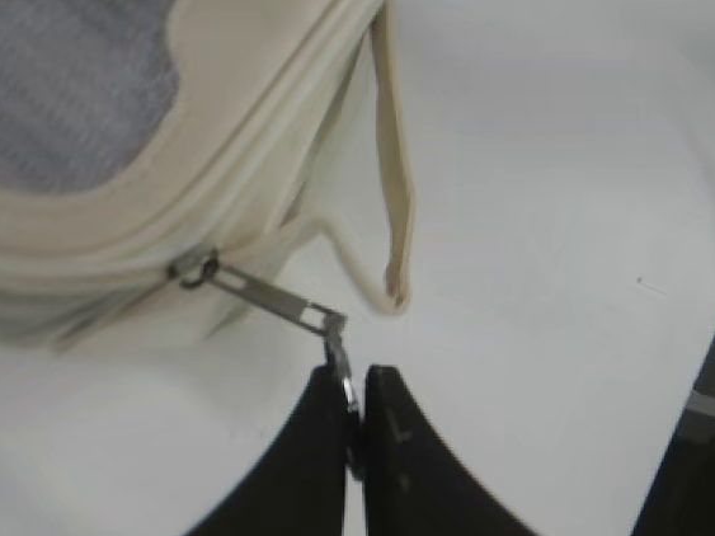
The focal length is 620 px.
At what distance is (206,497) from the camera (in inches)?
8.35

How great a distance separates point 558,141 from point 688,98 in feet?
0.216

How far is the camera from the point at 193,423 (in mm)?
218

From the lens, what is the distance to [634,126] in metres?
0.271

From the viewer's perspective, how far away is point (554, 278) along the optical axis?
0.813 feet

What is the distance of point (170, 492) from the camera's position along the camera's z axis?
0.211m

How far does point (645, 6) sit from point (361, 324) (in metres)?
0.200

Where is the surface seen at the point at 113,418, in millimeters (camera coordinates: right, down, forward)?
(-83, 51, 215)

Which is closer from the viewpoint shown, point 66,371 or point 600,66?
point 66,371

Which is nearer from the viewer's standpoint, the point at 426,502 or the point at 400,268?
the point at 426,502

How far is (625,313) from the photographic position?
0.812 ft

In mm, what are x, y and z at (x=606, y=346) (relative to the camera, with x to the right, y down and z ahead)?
(95, 30, 243)

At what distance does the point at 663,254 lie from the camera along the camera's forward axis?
256mm

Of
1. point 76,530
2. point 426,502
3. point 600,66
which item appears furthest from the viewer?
point 600,66

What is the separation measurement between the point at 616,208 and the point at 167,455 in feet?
0.647

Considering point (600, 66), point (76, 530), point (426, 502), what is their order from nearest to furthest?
point (426, 502) < point (76, 530) < point (600, 66)

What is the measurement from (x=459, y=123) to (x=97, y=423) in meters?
0.180

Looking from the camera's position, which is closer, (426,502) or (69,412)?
(426,502)

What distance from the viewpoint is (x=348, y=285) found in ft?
0.780

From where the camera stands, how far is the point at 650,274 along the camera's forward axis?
25.3cm

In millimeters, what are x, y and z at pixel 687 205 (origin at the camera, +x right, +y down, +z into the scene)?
(136, -26, 263)

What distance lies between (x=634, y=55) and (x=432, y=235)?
130mm

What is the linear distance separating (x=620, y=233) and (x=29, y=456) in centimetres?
23.3
